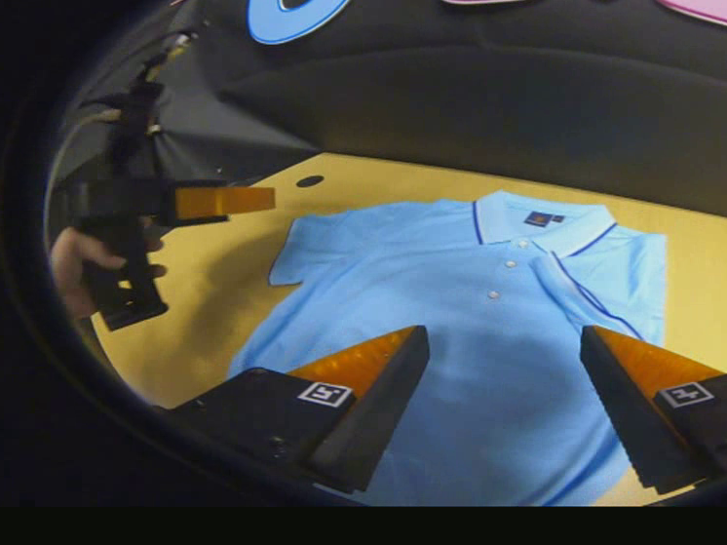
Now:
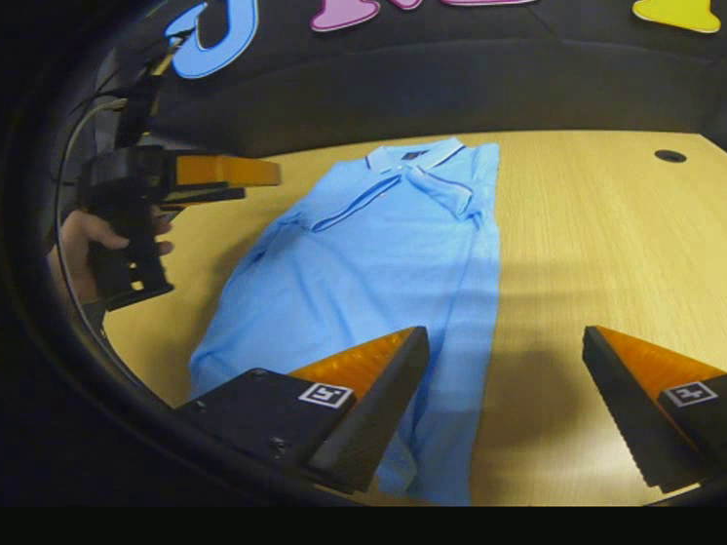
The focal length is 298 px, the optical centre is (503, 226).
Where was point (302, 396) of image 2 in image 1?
on the gripper
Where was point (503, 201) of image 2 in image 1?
hidden
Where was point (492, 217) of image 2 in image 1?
hidden
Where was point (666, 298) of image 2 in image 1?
out of view
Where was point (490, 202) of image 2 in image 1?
hidden
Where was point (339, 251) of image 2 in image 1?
hidden
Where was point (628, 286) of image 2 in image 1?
out of view
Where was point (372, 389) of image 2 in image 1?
on the gripper
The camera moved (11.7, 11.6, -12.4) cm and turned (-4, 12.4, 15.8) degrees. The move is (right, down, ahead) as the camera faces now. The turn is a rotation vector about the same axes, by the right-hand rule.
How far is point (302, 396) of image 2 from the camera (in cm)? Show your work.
Match in image 1: it moves with the camera, so can't triangulate
Depth ~ 5.8 cm
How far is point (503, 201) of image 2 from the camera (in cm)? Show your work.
Match in image 1: hidden, so can't triangulate
Depth ~ 36.3 cm
